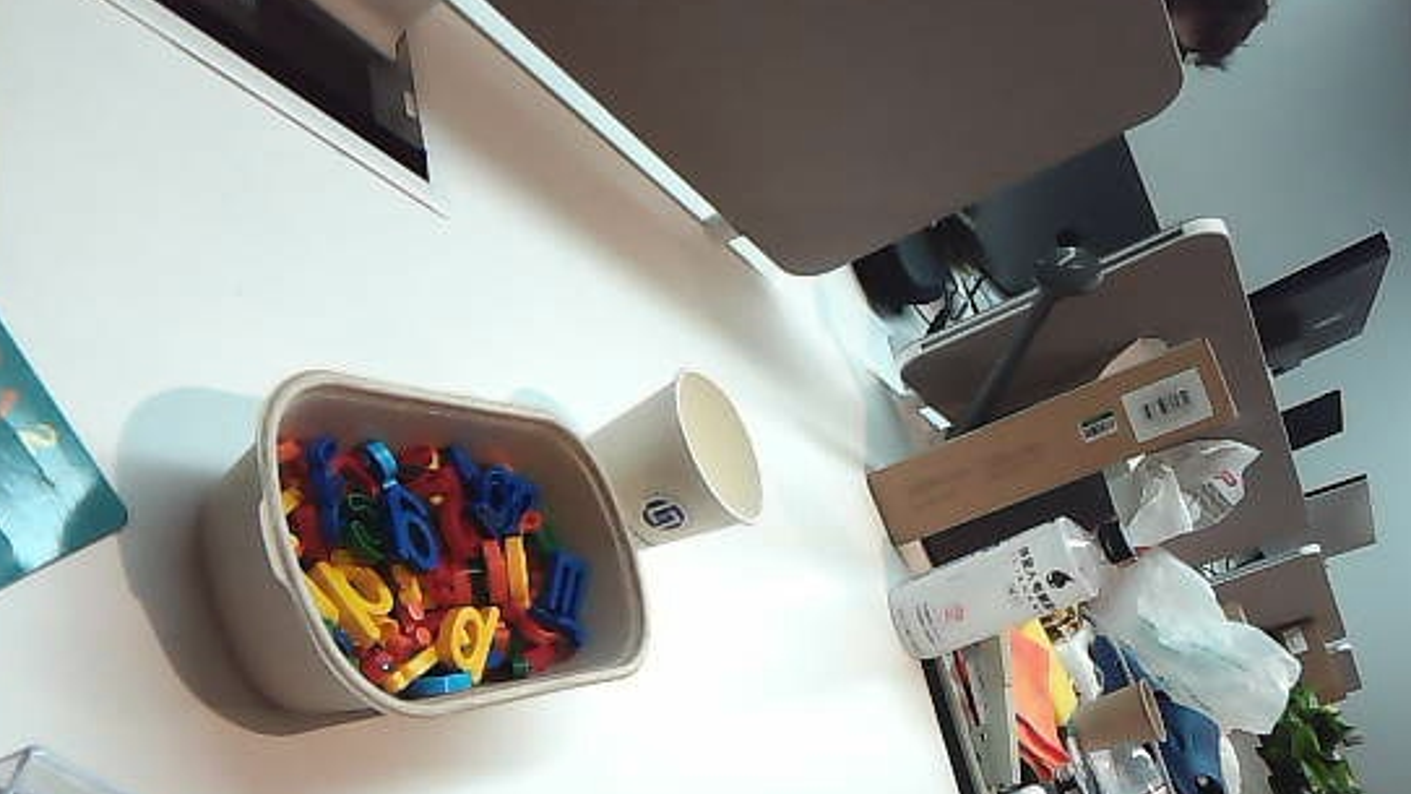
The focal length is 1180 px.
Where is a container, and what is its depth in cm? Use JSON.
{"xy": [287, 649], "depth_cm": 33.7}
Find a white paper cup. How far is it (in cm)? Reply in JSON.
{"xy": [680, 462], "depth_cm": 50.0}
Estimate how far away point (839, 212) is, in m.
0.868
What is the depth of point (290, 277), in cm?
44.3
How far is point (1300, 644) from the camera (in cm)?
301.0
